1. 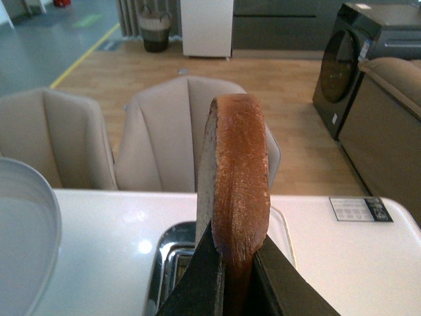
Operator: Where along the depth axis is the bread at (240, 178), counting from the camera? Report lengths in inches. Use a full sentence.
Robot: The depth of the bread at (240, 178) is 3.1 in.
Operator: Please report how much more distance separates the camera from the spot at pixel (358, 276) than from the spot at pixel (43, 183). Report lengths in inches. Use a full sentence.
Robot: In this image, the spot at pixel (358, 276) is behind the spot at pixel (43, 183) by roughly 11.8 in.
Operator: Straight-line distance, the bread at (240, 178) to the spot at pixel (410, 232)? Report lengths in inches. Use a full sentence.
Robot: Taking depth into account, the bread at (240, 178) and the spot at pixel (410, 232) are 28.4 in apart.
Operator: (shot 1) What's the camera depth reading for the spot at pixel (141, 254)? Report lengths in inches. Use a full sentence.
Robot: The spot at pixel (141, 254) appears at a camera distance of 22.0 in.
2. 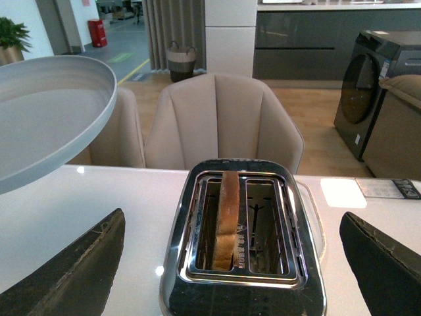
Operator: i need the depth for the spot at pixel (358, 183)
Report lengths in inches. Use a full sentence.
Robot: The camera is separated from the spot at pixel (358, 183) by 26.0 in.
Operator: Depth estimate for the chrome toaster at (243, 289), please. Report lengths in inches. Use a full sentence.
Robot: The chrome toaster at (243, 289) has a depth from the camera of 9.0 in.
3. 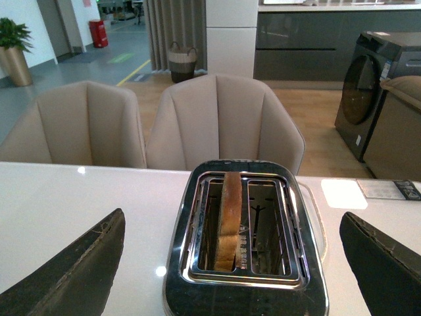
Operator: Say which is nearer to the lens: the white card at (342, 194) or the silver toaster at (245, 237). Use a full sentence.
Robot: Looking at the white card at (342, 194) and the silver toaster at (245, 237), what sits nearer the lens is the silver toaster.
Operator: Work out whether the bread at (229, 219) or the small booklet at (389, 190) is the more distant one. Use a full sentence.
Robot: Out of the bread at (229, 219) and the small booklet at (389, 190), the one further from the camera is the small booklet.
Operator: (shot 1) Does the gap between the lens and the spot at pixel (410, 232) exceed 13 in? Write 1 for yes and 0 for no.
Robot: 1
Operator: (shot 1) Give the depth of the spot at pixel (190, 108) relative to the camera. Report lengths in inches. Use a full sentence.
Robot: The distance from the camera to the spot at pixel (190, 108) is 31.7 in.
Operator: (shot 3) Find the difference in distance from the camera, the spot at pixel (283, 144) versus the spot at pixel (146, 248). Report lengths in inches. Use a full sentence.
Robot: Subtracting the depth of the spot at pixel (146, 248) from that of the spot at pixel (283, 144) gives 13.6 in.
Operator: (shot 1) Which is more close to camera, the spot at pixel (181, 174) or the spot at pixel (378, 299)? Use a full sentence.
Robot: Out of the spot at pixel (181, 174) and the spot at pixel (378, 299), closest to the camera is the spot at pixel (378, 299).
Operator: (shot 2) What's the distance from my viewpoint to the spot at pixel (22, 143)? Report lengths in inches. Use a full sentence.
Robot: The spot at pixel (22, 143) appears at a camera distance of 9.9 in.
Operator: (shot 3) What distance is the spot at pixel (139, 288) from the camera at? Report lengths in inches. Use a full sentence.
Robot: The z-distance from the camera to the spot at pixel (139, 288) is 17.2 in.
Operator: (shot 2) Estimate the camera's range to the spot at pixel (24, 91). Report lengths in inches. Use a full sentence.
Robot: The range from the camera to the spot at pixel (24, 91) is 12.0 in.
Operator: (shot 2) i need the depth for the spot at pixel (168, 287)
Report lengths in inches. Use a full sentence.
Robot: The depth of the spot at pixel (168, 287) is 9.2 in.
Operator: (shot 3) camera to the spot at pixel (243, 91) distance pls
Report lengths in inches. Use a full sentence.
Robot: The distance from the camera to the spot at pixel (243, 91) is 33.8 in.
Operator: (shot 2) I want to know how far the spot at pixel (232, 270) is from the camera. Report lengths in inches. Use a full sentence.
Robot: The distance from the camera to the spot at pixel (232, 270) comes out to 9.7 in.
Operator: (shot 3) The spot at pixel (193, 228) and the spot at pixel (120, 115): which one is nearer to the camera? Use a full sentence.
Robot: Of the spot at pixel (193, 228) and the spot at pixel (120, 115), the camera is closer to the spot at pixel (193, 228).
